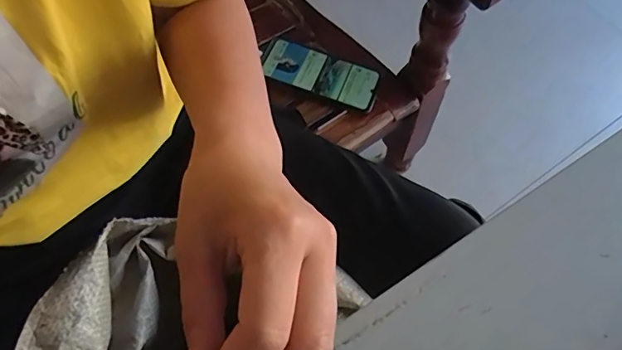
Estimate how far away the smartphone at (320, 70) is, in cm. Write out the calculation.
Opposite edges: (263, 54), (375, 93)
Physical span across the view ≈ 16.9 cm
Apparent span = √((375 - 263)² + (93 - 54)²) = 119 px
Focal length ≈ 480 px
Depth = focal length · physical span / apparent span = 480 · 16.9 / 119 = 68.2 cm
